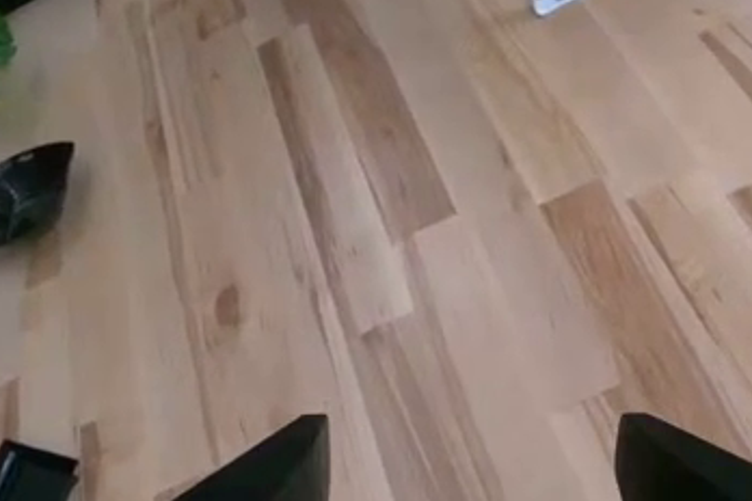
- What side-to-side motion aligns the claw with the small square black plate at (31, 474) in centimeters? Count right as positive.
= -23.7
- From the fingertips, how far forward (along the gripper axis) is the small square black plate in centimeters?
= 25.2
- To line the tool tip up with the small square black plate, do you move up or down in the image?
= down
